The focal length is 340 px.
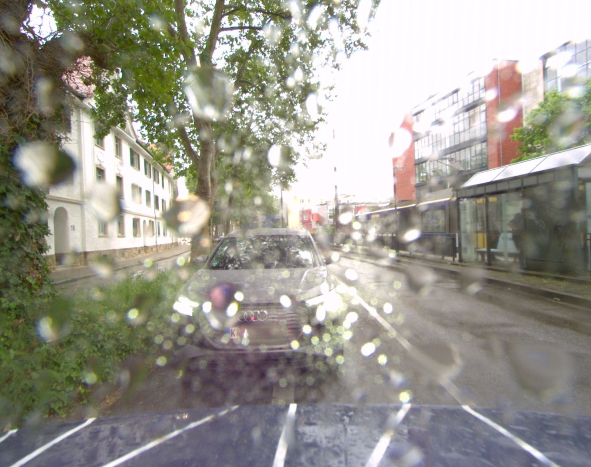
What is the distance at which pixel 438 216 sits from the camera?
17537 millimetres

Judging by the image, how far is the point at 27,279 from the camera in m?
3.35

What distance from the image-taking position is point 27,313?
324 centimetres

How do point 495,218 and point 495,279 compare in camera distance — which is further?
point 495,218

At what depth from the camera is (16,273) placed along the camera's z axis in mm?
3255

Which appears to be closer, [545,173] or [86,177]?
[545,173]

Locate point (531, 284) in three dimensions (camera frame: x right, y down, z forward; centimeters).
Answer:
(589, 126, 840)

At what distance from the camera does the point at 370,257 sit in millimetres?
19486

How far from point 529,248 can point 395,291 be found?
3717mm

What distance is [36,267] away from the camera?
3.48 meters

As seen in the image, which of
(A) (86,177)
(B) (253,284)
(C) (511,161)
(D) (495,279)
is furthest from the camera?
(C) (511,161)

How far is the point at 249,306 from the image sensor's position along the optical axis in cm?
325

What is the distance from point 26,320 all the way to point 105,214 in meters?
22.3

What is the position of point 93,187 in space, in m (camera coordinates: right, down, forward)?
(-12.73, -2.89, 21.02)

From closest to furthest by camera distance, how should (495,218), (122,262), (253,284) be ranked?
(253,284)
(495,218)
(122,262)

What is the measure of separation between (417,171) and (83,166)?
130 ft

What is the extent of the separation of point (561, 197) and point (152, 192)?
34.4m

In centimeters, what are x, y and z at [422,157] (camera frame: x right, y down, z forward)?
(1671, -1005, 4455)

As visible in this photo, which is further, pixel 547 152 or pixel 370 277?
pixel 547 152

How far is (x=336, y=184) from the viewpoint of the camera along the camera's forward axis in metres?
28.9

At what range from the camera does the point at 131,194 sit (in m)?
27.8

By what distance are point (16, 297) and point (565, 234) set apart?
10160 mm

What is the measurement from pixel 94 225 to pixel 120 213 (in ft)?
14.0
